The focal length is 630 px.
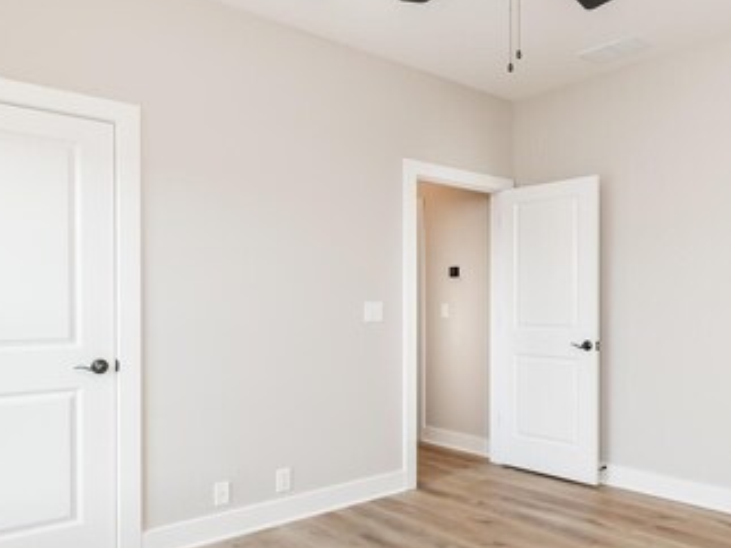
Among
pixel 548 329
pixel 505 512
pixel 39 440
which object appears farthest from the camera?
pixel 548 329

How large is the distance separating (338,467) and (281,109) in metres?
2.19

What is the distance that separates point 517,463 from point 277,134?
2.90 metres

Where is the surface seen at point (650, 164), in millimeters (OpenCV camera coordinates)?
(1937, -742, 4035)

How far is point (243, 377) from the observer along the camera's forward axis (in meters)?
3.64

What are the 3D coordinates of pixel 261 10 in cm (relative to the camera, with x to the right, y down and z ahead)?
(-53, -144, 376)

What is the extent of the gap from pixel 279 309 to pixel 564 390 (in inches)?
82.0

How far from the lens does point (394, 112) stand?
14.2ft

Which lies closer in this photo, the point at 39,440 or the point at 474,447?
the point at 39,440

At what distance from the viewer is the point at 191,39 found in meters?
3.61

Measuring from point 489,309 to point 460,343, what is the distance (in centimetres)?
51

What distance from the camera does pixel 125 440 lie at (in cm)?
326

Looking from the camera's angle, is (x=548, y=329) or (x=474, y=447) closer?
(x=548, y=329)

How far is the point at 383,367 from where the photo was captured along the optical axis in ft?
13.8

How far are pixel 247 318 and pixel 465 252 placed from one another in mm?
2388

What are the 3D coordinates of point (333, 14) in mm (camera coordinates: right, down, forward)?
(-139, -1437, 3735)

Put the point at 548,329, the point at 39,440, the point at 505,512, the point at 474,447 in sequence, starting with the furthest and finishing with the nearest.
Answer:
the point at 474,447, the point at 548,329, the point at 505,512, the point at 39,440

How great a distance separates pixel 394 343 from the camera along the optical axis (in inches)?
167

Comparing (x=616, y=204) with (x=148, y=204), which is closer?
(x=148, y=204)

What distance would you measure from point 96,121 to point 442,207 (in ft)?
10.3

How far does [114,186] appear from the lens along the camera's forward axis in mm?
3325

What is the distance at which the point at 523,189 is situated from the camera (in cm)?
468

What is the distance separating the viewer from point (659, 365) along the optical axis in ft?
12.7
